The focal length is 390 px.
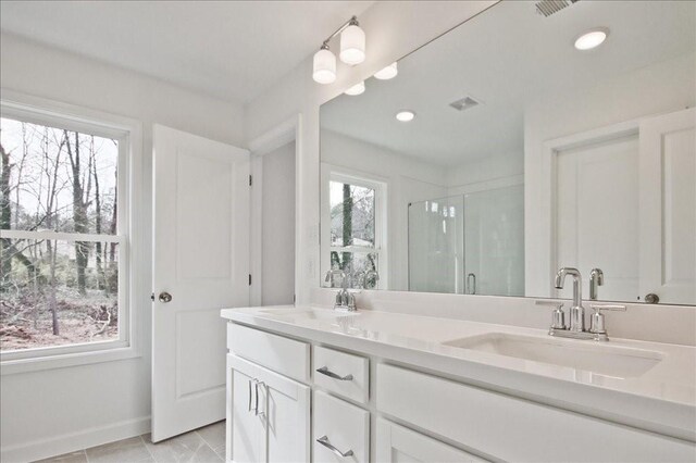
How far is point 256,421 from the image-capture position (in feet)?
5.24

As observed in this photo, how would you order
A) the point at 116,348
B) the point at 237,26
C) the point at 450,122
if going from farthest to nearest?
the point at 116,348, the point at 237,26, the point at 450,122

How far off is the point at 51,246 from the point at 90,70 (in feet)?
3.74

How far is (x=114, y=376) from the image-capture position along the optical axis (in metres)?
2.49

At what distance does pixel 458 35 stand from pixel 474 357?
1339 millimetres

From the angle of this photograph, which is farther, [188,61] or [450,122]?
[188,61]

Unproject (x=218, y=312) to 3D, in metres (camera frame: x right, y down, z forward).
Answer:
(-0.93, 0.58, 2.75)

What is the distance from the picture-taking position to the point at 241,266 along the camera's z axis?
2.91m

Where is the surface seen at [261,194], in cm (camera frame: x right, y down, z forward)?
(-70, -30, 313)

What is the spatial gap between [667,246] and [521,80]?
2.39 ft

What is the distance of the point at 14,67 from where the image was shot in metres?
2.22

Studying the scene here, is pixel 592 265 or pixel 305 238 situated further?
pixel 305 238

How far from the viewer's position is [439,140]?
5.55ft

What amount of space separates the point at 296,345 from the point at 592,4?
149 cm

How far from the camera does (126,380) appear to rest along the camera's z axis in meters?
2.54

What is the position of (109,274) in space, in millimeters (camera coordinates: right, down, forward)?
(-1589, 286, 2572)

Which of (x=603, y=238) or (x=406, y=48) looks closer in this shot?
(x=603, y=238)

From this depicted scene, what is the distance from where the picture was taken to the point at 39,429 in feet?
7.23

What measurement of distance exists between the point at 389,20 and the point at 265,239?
1.91 metres

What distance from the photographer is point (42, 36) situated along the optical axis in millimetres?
2207

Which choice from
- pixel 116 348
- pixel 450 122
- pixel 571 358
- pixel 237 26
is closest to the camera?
pixel 571 358

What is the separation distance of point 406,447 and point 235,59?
2.38 m

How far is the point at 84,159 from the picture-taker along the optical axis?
254 centimetres
